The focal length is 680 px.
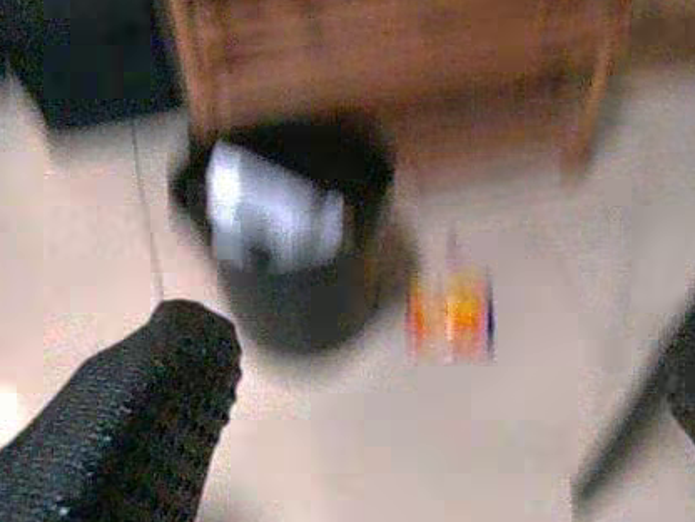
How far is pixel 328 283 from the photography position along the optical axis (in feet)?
2.510

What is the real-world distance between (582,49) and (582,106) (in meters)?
0.101

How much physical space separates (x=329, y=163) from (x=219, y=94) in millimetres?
156

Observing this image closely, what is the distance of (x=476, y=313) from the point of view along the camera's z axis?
2.942 ft

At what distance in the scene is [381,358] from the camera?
0.897 m

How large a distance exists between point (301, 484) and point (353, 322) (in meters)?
0.202

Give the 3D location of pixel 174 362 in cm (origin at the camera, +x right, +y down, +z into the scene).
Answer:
(-2.1, 1.2, 8.5)

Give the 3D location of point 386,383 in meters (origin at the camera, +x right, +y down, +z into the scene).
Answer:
(0.053, 0.161, 0.881)

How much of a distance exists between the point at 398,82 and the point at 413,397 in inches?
16.03

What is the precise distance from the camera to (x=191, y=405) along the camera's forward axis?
0.087 m

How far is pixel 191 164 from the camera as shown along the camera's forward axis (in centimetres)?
82.1

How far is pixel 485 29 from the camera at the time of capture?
900 mm

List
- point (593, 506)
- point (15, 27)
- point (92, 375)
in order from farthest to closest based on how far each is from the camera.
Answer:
point (15, 27) → point (593, 506) → point (92, 375)

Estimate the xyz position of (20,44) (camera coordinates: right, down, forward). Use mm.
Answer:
(-459, -306, 1019)

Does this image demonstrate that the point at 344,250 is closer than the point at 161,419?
No

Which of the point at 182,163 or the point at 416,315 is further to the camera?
the point at 416,315

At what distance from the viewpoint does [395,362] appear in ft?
2.929

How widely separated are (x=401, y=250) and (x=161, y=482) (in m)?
0.959

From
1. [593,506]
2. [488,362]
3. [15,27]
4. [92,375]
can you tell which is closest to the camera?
[92,375]

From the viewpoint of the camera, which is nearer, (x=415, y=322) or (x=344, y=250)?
(x=344, y=250)

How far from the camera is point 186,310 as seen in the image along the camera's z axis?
0.098 metres

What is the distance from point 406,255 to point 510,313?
183mm

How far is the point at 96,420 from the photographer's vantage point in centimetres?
7.0
